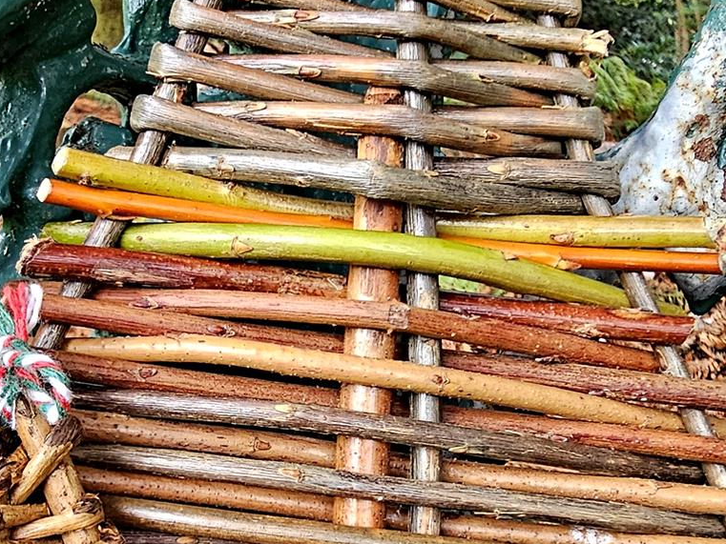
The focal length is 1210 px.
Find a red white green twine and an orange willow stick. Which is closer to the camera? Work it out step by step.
Red white green twine: at (0, 399), depth ≈ 36.3 cm
Orange willow stick: at (283, 217), depth ≈ 49.7 cm
Compare the depths: 36.3 < 49.7
Closer: red white green twine
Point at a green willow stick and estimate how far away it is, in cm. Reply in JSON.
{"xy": [295, 203], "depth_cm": 50.3}
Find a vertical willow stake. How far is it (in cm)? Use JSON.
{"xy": [420, 455], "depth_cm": 44.8}
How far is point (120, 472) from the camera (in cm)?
43.9
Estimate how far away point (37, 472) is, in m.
0.365
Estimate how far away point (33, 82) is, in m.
0.517
